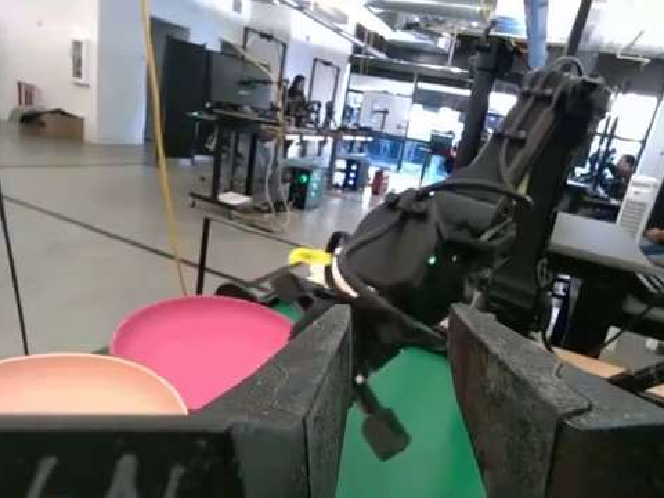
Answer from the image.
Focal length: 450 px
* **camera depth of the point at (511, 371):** 6.9 centimeters
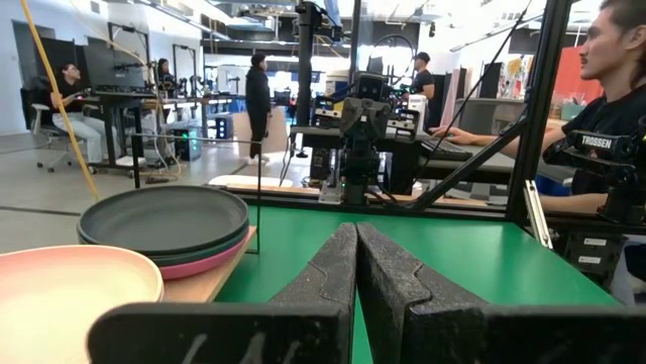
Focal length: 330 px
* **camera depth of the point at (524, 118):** 66.7 centimeters
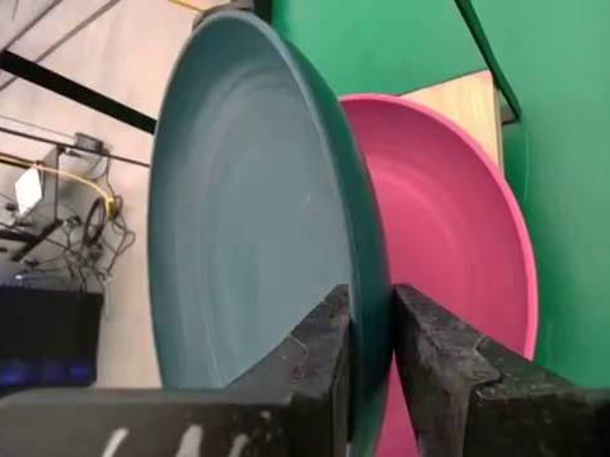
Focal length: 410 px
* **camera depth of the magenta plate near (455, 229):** 16.4 centimeters
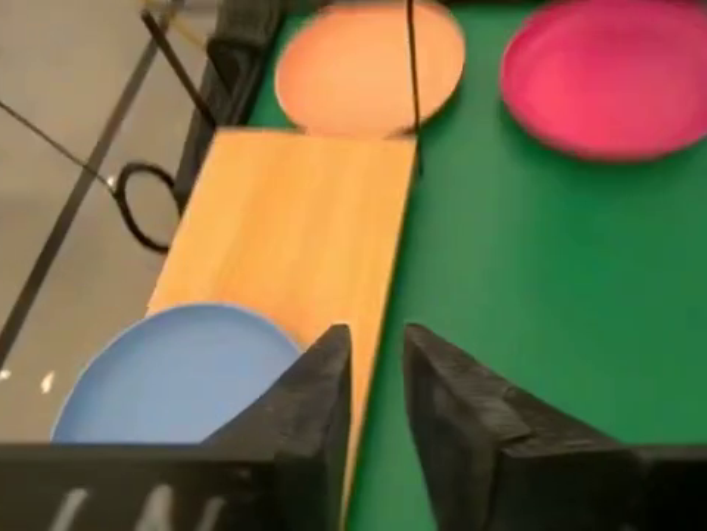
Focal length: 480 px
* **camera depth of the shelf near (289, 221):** 38.9 centimeters
